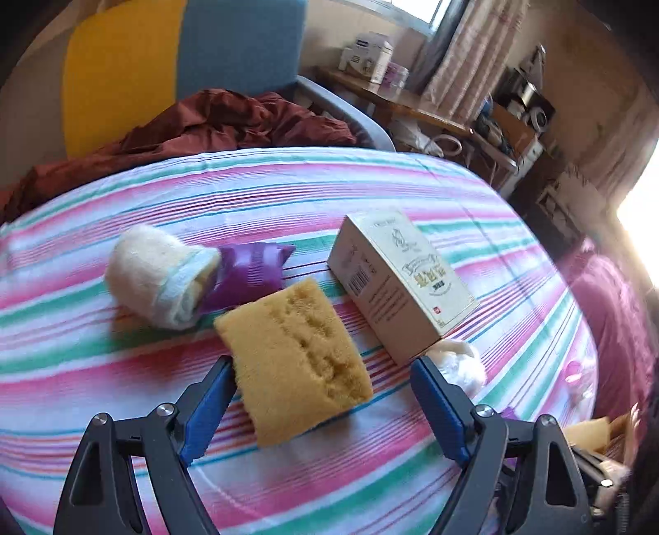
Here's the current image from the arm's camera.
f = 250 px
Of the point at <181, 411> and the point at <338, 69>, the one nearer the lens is the point at <181, 411>.
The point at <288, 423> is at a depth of 0.094 m.
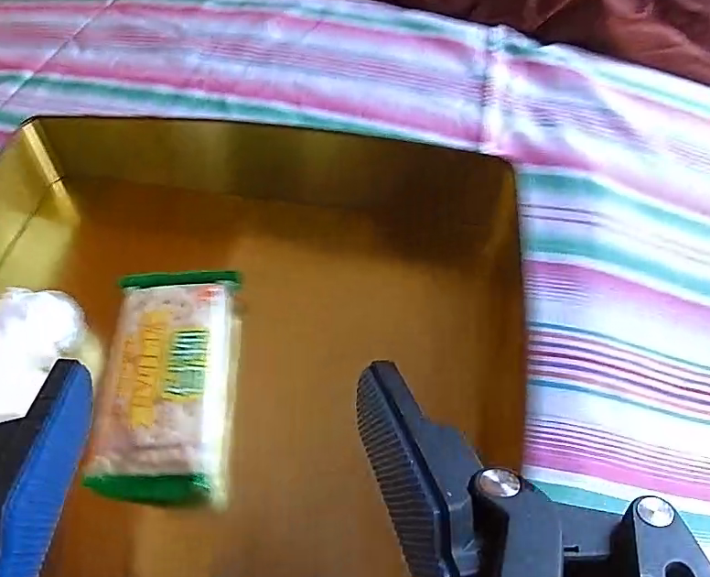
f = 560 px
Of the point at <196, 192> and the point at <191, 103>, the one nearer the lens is the point at <196, 192>.
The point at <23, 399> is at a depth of 0.211 m.
